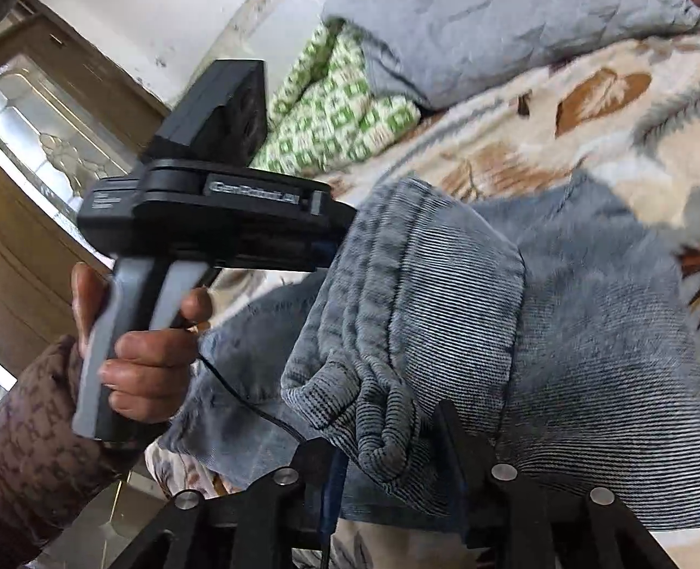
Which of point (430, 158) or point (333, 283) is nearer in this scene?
point (333, 283)

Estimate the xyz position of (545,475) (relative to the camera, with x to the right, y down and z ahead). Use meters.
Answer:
(0.069, 0.067, 0.090)

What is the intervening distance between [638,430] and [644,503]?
27 millimetres

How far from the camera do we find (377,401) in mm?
111

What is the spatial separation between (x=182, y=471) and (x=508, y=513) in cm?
43.8

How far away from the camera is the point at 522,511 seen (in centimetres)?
5.4

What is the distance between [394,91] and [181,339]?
510mm

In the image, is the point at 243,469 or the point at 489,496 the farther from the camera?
the point at 243,469

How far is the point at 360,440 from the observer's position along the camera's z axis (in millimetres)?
103

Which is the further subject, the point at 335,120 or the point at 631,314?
the point at 335,120

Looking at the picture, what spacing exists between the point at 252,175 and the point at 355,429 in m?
0.100

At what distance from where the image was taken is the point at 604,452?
0.257 ft

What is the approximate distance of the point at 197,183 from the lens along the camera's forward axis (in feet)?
0.379

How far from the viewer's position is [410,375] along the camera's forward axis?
120 millimetres

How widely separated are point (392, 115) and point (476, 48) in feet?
0.595

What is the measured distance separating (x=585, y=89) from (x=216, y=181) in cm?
39.9

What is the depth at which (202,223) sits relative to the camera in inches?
4.83

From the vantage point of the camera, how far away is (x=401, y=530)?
0.133 meters

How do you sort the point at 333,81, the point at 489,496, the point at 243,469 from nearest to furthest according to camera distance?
the point at 489,496
the point at 243,469
the point at 333,81

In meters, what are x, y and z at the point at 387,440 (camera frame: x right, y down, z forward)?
(0.011, 0.050, 0.100)

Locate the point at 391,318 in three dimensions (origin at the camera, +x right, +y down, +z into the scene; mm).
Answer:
(16, 13, 128)

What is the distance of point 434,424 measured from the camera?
104mm

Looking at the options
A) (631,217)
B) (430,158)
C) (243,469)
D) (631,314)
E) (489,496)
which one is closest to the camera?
(489,496)
